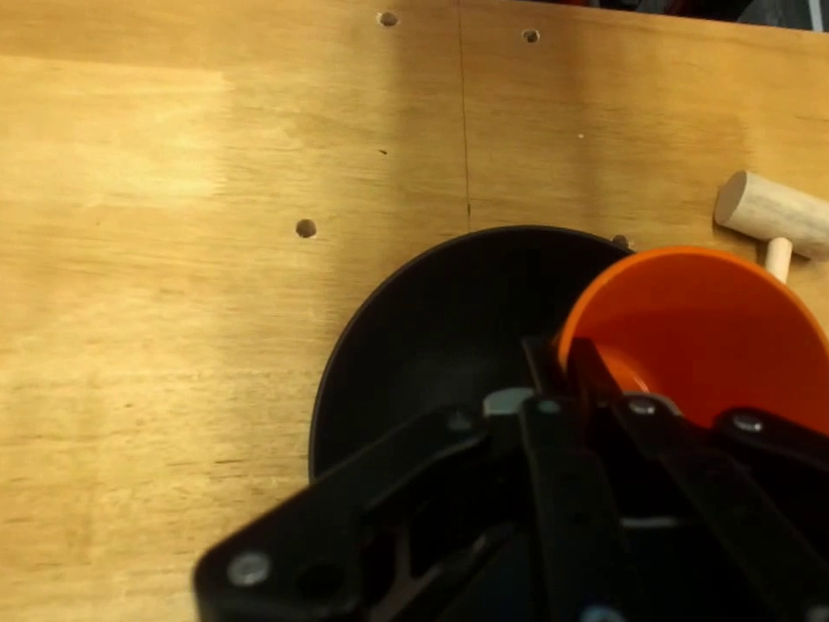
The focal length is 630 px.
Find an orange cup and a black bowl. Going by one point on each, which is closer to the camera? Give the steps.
Orange cup: at (706, 335), depth ≈ 21.1 cm
Black bowl: at (427, 352), depth ≈ 27.6 cm
Depths: 21.1 < 27.6
Closer: orange cup
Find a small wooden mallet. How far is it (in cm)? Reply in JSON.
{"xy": [802, 225], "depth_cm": 32.4}
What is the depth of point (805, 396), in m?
0.18
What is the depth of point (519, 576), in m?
0.09
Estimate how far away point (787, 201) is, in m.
0.32
